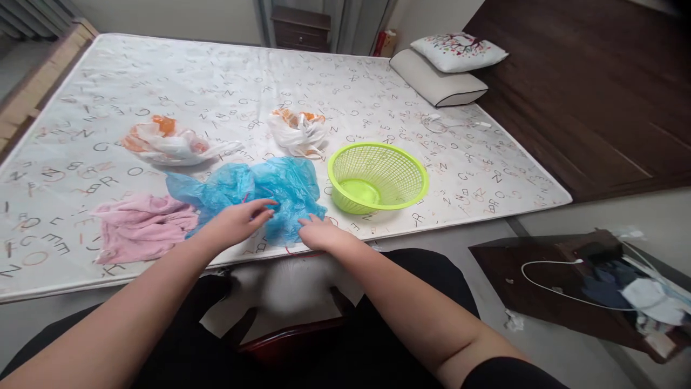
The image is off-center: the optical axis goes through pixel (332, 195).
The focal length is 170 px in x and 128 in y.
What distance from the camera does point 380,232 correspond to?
1.824ft

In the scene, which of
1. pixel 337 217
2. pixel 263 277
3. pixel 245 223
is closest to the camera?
pixel 245 223

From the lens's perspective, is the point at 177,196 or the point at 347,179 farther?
the point at 347,179

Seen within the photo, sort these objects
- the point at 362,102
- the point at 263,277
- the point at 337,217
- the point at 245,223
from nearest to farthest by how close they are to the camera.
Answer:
the point at 245,223 → the point at 337,217 → the point at 263,277 → the point at 362,102

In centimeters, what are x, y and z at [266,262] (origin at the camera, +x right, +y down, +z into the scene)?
(-31.5, 42.8, 80.4)

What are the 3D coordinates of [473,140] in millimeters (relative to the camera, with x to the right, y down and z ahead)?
(757, -388, 892)

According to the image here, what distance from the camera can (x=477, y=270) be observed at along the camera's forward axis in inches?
37.44

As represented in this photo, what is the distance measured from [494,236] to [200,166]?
5.867 ft

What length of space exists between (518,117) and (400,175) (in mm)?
1021

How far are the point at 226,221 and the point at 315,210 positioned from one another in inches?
10.68

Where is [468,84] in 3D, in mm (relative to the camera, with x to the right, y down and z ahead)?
(747, -801, 916)

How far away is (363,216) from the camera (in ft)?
1.890

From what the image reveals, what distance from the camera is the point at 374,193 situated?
2.057 ft

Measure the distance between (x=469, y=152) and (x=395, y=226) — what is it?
69.3 cm

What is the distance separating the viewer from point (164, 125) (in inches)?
18.60

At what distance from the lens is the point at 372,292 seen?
262 mm

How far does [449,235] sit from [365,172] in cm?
90.7

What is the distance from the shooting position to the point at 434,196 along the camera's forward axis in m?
0.671

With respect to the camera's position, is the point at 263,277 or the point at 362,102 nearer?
the point at 263,277

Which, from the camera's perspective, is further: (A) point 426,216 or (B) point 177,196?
(A) point 426,216

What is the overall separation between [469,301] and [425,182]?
33.1cm

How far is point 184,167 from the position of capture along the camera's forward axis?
56.4cm

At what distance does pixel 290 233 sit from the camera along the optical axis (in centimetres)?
48.4
